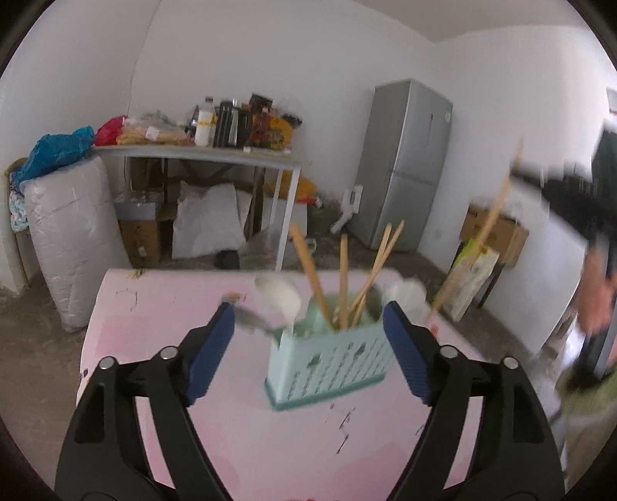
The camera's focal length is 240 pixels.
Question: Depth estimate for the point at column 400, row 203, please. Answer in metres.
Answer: 1.997 metres

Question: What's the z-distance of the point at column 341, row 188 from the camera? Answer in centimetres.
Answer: 242.8 centimetres

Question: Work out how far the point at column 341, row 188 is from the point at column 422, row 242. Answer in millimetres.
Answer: 1032 millimetres

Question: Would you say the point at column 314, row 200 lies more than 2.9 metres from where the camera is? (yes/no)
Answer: No

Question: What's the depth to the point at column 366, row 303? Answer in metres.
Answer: 0.274 metres

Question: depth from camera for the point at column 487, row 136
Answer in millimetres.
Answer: 1463 millimetres

